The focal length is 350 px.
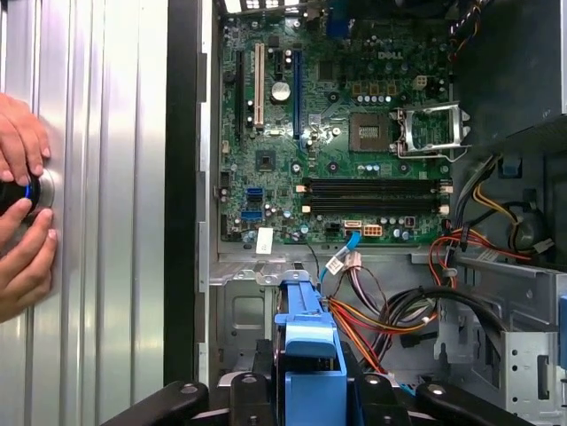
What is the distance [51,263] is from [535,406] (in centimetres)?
44.6

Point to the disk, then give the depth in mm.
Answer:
(310, 347), 120 mm

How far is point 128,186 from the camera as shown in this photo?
1.280 ft

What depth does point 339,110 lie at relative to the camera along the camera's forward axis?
1.212ft

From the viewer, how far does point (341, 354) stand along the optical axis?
0.407 feet

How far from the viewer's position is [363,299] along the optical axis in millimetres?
345

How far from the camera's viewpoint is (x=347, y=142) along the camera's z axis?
36.9cm

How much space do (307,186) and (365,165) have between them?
6.7 cm

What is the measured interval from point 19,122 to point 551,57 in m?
0.47

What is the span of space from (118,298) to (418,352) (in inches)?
13.22

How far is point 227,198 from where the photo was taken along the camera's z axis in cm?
36.7

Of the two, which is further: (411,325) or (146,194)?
(146,194)

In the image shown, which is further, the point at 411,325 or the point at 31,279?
the point at 31,279

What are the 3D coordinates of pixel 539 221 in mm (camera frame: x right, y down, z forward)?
(272, 4, 368)

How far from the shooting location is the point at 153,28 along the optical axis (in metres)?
0.39

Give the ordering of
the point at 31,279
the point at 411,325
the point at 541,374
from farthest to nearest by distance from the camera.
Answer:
the point at 31,279 → the point at 411,325 → the point at 541,374

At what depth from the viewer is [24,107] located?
38.0 centimetres

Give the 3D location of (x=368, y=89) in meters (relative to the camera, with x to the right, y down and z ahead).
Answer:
(0.090, -0.136, 0.370)
